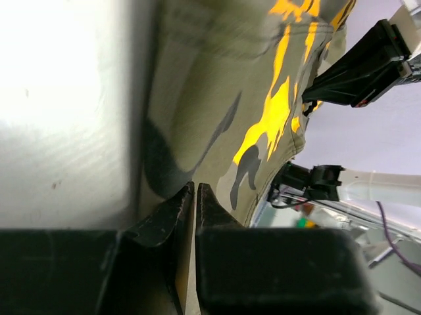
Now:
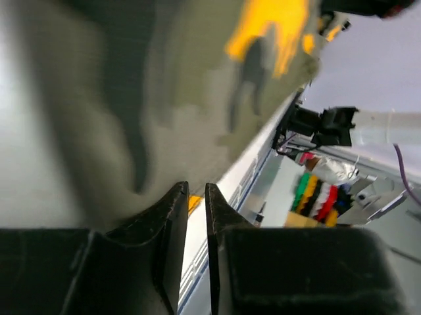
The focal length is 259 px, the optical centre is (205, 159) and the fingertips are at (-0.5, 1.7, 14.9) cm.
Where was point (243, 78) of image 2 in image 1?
[241, 172]
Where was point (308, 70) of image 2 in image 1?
[295, 145]
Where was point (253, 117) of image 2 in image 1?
[250, 191]
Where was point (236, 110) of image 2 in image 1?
[237, 193]
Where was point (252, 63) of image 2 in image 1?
[248, 161]
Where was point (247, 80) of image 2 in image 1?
[244, 171]
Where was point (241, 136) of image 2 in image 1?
[242, 208]
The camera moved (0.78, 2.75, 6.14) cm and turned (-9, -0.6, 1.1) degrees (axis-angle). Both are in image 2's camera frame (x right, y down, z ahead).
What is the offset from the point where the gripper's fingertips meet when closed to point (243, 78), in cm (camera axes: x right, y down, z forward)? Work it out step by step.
In image 1: (241, 172)
Lens distortion: small
Corrected for the turn = (241, 172) rotated by (9, 0.6, -1.1) degrees = (244, 130)
Shift in y = 130 − 78 = 52 px
Pixels from centre = 130 − 159 = -29 px
Depth = (focal length × move down − pixels from centre × move ahead) ÷ shift = (259 × 2.75 − (-29) × 6.14) ÷ 52 = (712.25 − (-178.06)) ÷ 52 = 890.31 ÷ 52 = 17.1 cm
Right of the camera = (x − centre x) × depth ÷ focal length = (243 − 205) × 17.1 ÷ 259 = 2.5 cm
Down from the camera = (y − centre y) × depth ÷ focal length = (78 − 159) × 17.1 ÷ 259 = -5.3 cm
From the fingertips = (right, down, depth) − fingertips = (2.5, -5.3, 17.1) − (-0.5, 1.7, 14.9) = (3.0, -7.0, 2.2) cm
Is that point where the fingertips would close? no
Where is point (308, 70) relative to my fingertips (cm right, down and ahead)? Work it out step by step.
In image 1: (295, 145)
Lens distortion: small
Corrected for the turn = (295, 145) rotated by (9, 0.6, -1.1) degrees = (299, 102)
Shift in y = 102 − 70 = 32 px
Pixels from centre = 102 − 159 = -57 px
Depth = (focal length × move down − pixels from centre × move ahead) ÷ shift = (259 × 2.75 − (-57) × 6.14) ÷ 32 = (712.25 − (-349.98)) ÷ 32 = 1062.23 ÷ 32 = 33.2 cm
Right of the camera ≈ 13.2 cm
Down from the camera ≈ -11.6 cm
From the fingertips = (right, down, depth) − fingertips = (13.2, -11.6, 33.2) − (-0.5, 1.7, 14.9) = (13.7, -13.3, 18.3) cm
Is that point where the fingertips would close? no
